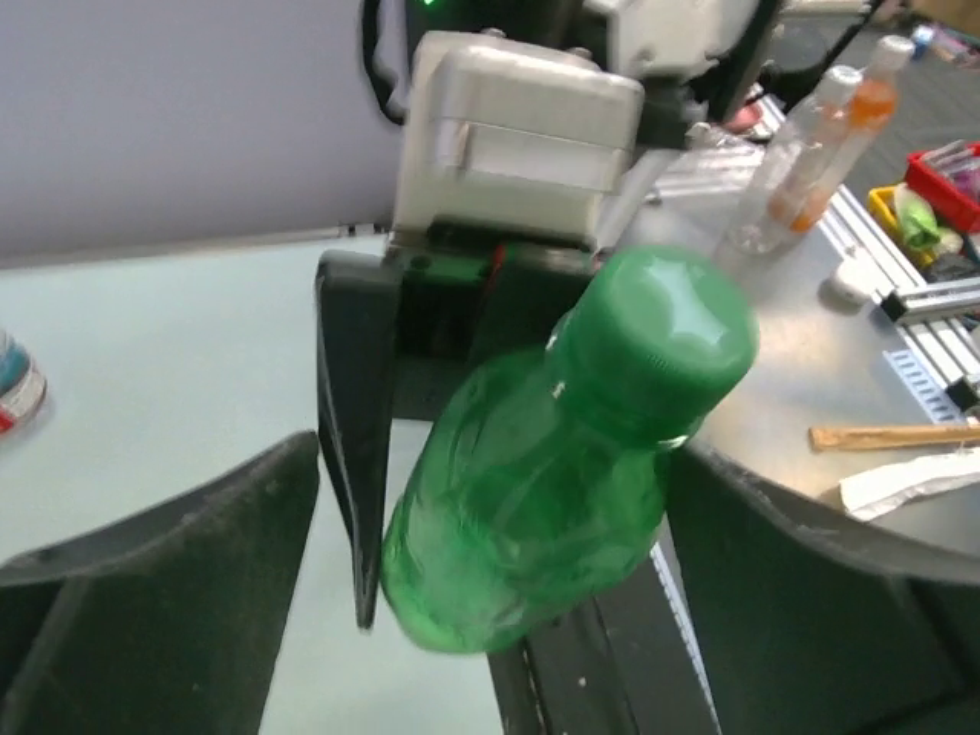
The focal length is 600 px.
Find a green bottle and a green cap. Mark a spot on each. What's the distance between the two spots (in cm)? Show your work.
Green bottle: at (529, 509), depth ≈ 11.7 cm
Green cap: at (659, 337), depth ≈ 9.1 cm
Difference in the image plane ≈ 3.7 cm
Depth difference = 11.7 - 9.1 = 2.6 cm
Straight-line distance = √(difference in the image plane² + depth difference²) = √(3.7² + 2.6²) = 4.5 cm
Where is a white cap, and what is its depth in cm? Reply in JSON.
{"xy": [838, 84], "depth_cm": 57.0}
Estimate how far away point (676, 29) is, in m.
0.128
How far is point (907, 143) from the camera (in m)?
2.203
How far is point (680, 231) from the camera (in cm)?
72.9
